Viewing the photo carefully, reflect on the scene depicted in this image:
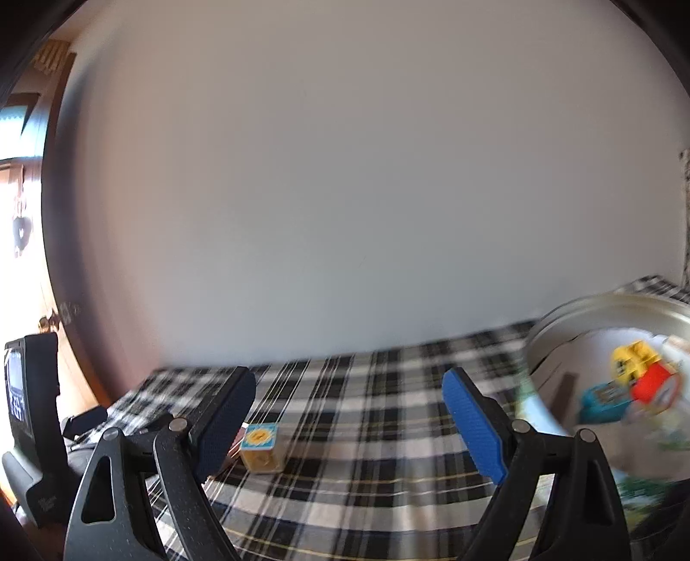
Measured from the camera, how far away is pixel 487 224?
0.31 metres

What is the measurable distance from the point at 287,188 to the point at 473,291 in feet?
0.97

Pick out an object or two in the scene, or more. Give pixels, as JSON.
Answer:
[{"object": "tin", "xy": [604, 323]}]

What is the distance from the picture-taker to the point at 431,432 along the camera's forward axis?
0.666ft

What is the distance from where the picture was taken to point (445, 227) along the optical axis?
32.2cm

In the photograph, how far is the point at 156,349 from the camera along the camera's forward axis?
47.1 cm

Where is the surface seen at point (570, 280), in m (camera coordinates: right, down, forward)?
(0.348, -0.026, 0.306)

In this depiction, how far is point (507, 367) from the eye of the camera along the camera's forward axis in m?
0.26

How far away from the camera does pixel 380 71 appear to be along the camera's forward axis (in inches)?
10.44

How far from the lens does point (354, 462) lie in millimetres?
192

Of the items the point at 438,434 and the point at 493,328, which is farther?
the point at 493,328

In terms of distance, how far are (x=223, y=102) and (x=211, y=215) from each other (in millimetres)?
198

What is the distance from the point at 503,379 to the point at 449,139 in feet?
0.99

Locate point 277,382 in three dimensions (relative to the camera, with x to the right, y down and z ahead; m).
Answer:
(-0.099, 0.120, 0.352)

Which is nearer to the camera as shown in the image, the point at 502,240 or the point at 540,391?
the point at 540,391

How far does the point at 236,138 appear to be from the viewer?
1.071ft

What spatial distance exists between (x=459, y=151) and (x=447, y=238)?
122 mm
